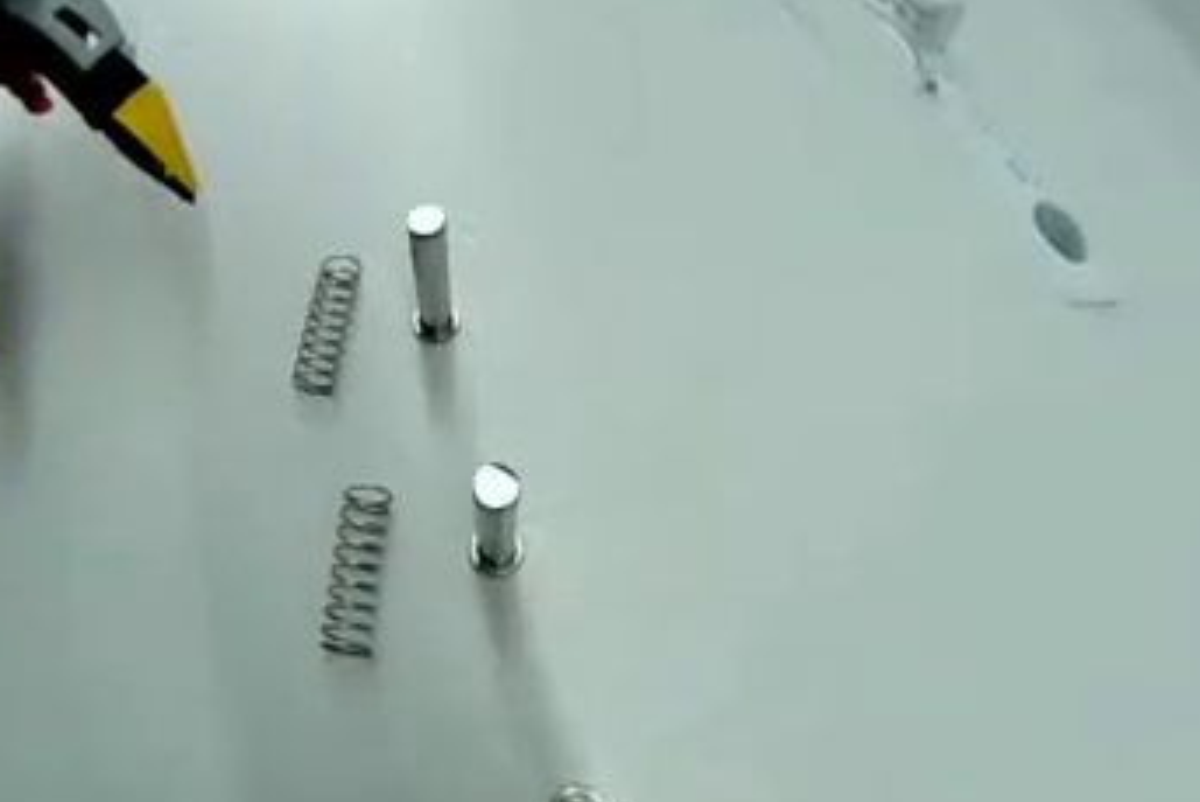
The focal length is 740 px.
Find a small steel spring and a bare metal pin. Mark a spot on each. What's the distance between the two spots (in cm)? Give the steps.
Small steel spring: pixel (362, 523), depth ≈ 22.6 cm
Bare metal pin: pixel (425, 225), depth ≈ 19.7 cm
Offset in the image plane ≈ 9.0 cm
Depth offset = 22.6 - 19.7 = 2.9 cm
Straight-line distance = √(offset in the image plane² + depth offset²) = √(9.0² + 2.9²) = 9.5 cm
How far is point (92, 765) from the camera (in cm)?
18.7
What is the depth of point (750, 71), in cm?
32.7
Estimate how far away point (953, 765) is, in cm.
22.6
